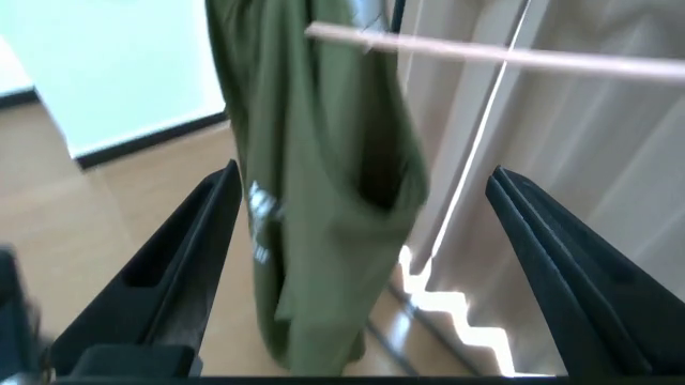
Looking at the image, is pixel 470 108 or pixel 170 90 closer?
pixel 470 108

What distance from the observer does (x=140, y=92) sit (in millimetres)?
1623

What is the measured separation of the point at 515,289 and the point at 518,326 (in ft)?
0.480

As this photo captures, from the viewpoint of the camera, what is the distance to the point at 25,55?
1297 millimetres

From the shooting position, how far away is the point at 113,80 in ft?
5.006

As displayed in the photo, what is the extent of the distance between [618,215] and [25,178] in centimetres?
221.9

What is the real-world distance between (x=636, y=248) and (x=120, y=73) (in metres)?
1.889

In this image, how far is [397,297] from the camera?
1.222 metres

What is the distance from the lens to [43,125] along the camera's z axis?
1.866 m

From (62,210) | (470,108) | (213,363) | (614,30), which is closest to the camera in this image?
(614,30)

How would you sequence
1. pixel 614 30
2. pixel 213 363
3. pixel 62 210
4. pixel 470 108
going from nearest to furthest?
pixel 614 30, pixel 470 108, pixel 213 363, pixel 62 210

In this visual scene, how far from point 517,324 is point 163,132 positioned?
5.785 ft

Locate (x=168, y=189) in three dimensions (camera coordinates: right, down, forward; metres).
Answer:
(-0.772, -0.025, 1.566)

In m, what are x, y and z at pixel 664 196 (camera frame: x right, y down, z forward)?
(0.579, 0.001, 0.613)

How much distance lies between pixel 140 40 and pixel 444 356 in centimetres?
172.3

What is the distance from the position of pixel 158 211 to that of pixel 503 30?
141.5 centimetres

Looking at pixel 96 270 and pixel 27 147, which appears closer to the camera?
pixel 96 270

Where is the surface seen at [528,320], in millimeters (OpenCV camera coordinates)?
(543, 361, 997)

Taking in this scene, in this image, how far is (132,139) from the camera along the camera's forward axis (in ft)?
5.586

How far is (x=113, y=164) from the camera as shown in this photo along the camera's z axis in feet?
5.497

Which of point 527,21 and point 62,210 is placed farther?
point 62,210

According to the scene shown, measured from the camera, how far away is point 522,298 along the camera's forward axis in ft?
3.190

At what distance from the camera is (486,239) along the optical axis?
970 millimetres
